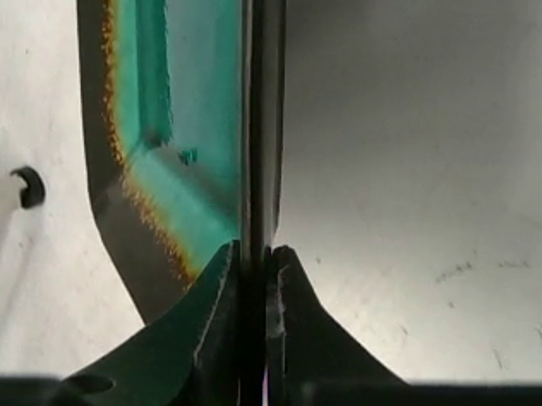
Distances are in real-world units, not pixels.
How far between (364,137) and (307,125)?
0.079ft

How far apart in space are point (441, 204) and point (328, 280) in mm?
62

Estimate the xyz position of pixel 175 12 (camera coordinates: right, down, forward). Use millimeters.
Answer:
(-34, -68, 238)

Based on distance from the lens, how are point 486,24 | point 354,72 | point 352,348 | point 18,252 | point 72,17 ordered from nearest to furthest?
1. point 352,348
2. point 486,24
3. point 354,72
4. point 72,17
5. point 18,252

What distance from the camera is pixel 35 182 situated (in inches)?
14.44

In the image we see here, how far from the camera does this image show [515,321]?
231 millimetres

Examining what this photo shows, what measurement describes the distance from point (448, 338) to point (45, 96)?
0.752 ft

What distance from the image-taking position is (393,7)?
0.22 metres

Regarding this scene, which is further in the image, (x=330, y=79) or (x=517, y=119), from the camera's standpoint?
(x=330, y=79)

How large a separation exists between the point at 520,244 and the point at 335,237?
0.07 meters

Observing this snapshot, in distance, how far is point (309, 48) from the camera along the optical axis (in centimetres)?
24.3

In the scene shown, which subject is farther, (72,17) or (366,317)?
(72,17)

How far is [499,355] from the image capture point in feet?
0.78

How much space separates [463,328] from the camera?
24.3 centimetres

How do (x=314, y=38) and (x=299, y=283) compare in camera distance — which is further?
(x=314, y=38)

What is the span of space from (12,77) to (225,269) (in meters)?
0.27

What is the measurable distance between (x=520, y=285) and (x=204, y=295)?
0.15 m

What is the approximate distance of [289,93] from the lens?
0.26 meters

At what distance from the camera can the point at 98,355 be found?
391mm

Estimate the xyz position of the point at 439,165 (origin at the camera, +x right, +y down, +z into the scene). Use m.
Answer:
(0.058, -0.013, 0.229)

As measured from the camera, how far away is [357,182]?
250 mm

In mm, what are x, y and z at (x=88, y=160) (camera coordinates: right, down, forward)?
(-82, -19, 303)

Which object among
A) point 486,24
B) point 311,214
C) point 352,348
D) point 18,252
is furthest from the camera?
point 18,252
